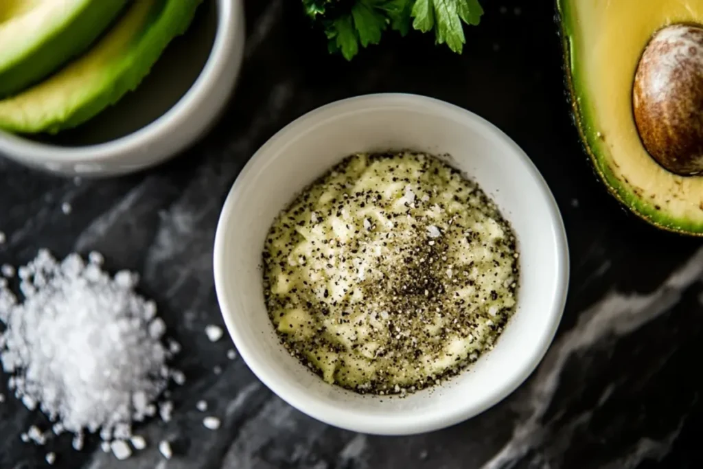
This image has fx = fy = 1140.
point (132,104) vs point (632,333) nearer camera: point (132,104)
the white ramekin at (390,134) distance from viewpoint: 11.8 inches
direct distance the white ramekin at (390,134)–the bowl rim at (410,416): 2.9 inches
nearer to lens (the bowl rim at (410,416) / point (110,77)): point (110,77)
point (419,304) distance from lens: 11.5 inches
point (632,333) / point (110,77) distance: 6.4 inches
